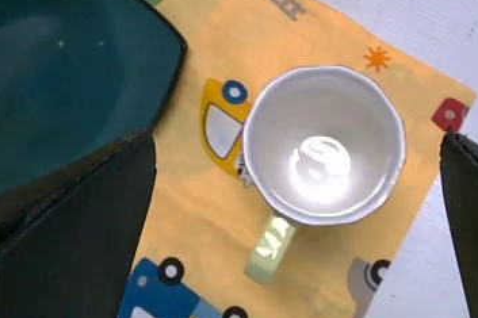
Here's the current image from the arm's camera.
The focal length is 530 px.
Estimate the camera's range to the pale cup at (322,145). Give it in centimeters. Just the number.
=> 28.1
Check whether the end effector's approach axis comes within 5 centimeters of the pale cup at (322,145). (yes/no)
=> No
